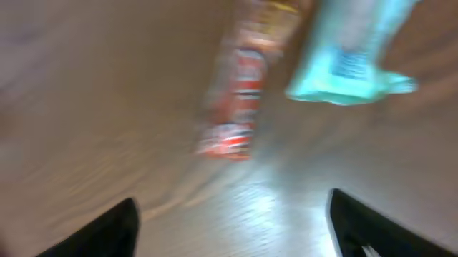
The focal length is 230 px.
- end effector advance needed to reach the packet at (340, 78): 9 cm
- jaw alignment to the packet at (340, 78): Right: 8 cm, up: 3 cm
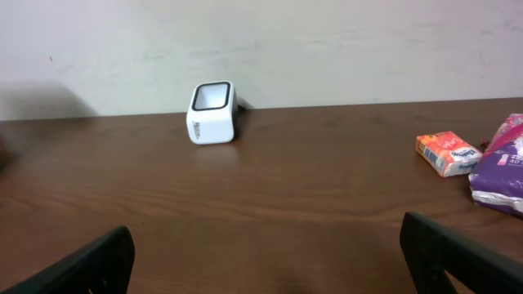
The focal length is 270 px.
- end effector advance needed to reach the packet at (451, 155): 24 cm
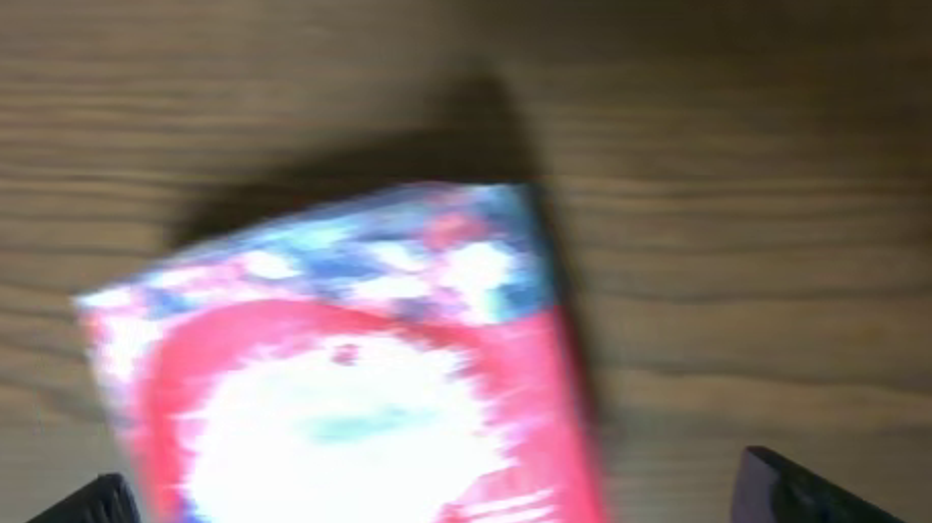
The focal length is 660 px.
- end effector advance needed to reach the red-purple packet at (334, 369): 8 cm
